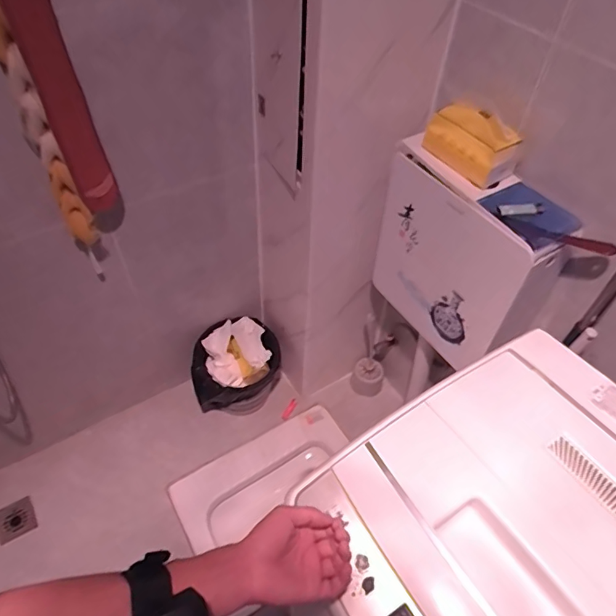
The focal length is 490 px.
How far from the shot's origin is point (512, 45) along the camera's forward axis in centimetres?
84.2

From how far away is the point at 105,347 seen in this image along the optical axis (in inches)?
56.77

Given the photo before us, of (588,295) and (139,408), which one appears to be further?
(139,408)

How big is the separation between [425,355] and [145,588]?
1.032m

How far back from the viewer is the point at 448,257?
1.024 metres

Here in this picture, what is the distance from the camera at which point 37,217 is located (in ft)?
3.377

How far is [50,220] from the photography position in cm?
105.3

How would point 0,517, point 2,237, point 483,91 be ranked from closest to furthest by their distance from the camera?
point 483,91 < point 2,237 < point 0,517

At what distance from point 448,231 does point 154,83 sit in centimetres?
65.1

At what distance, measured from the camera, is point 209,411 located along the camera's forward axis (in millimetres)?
1650

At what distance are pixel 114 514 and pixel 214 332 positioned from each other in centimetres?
62.8

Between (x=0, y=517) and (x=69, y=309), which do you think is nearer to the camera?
(x=69, y=309)

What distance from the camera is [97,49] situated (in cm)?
86.8

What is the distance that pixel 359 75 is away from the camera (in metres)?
0.902

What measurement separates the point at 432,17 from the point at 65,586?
1.006 metres

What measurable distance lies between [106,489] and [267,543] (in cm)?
122.7

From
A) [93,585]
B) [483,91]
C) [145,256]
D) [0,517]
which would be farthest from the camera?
[0,517]

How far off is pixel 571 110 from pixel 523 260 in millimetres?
262

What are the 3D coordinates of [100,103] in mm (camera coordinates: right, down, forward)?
(-395, -388, 922)

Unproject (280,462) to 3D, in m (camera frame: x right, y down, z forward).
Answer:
(-0.089, 0.504, 1.578)

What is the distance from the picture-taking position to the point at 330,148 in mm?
998

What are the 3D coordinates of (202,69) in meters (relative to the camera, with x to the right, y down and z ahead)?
(-0.212, -0.481, 0.981)
